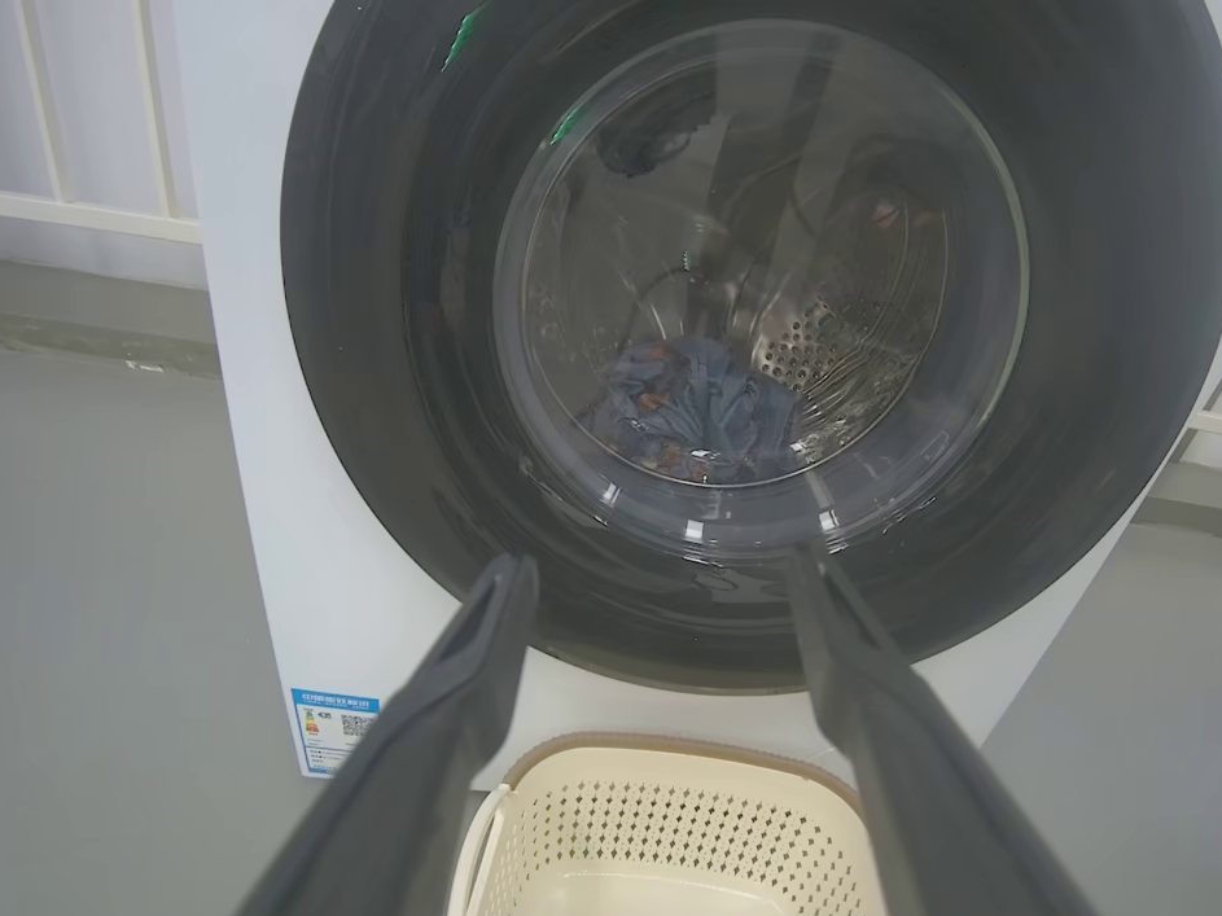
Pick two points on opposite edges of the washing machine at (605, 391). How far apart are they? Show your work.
Physical size: about 52.0 cm
Opposite edges: (226, 391), (1201, 391)
Size in the image = 1201 - 226 = 975 px
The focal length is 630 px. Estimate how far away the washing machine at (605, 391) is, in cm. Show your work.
Distance from the camera = focal length * physical size / size in the image = 630 * 52.0 / 975 = 33.6 cm
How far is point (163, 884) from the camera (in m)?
0.442
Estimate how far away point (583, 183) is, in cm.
32.3
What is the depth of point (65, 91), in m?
0.808
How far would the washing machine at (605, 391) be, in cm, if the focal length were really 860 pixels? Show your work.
Distance from the camera = focal length * physical size / size in the image = 860 * 52.0 / 975 = 45.9 cm
